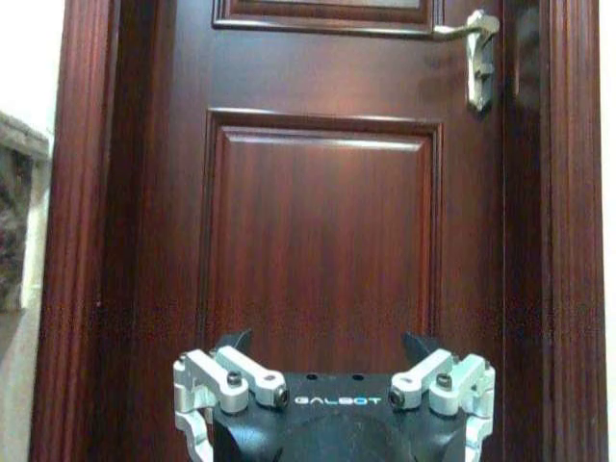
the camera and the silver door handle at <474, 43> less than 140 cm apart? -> Yes
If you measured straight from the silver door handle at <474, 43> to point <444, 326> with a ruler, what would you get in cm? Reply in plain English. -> Close to 38.4 cm.
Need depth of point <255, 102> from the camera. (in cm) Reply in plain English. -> About 56.8 cm from the camera.
